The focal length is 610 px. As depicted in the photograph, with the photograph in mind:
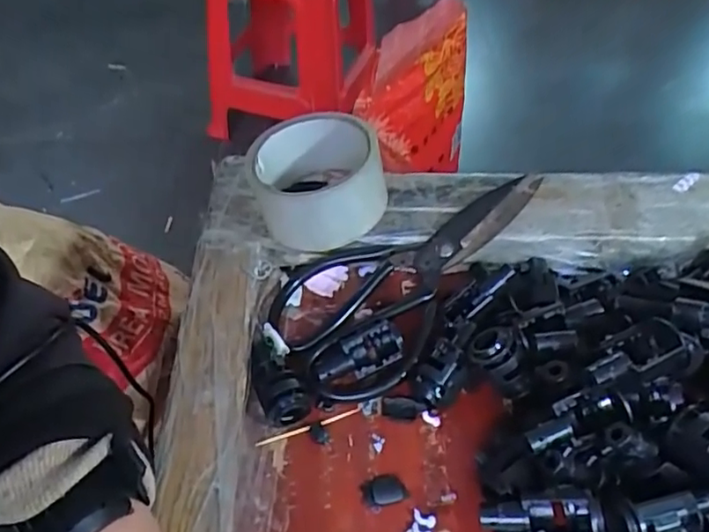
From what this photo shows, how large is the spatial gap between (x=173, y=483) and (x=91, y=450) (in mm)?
77

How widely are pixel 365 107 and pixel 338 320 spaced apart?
36.0 centimetres

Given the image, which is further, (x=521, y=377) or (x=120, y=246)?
(x=120, y=246)

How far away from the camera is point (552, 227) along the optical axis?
412 millimetres

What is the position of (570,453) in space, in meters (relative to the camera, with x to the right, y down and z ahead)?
(0.103, 0.089, 0.298)

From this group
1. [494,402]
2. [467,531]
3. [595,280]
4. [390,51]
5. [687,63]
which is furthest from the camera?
[687,63]

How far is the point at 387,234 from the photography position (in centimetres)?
40.7

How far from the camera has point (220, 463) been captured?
31.3 cm

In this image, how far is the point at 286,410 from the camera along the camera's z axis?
1.101ft

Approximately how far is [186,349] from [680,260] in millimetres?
323

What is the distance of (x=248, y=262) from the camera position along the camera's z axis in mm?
409

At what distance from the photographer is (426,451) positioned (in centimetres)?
34.1

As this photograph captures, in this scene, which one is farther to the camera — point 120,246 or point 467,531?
point 120,246

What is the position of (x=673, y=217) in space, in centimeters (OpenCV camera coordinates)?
(21.2, -3.2, 42.1)

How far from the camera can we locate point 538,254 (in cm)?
41.5

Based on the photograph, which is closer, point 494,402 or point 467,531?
point 467,531

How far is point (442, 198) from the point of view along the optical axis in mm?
432

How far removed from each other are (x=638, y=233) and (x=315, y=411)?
0.785 feet

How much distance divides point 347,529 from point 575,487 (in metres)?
0.113

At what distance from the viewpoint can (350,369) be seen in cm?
35.9

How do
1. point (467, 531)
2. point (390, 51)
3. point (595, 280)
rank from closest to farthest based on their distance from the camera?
point (467, 531) → point (595, 280) → point (390, 51)

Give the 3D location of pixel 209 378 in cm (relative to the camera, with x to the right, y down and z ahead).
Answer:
(-8.3, 6.4, 34.3)
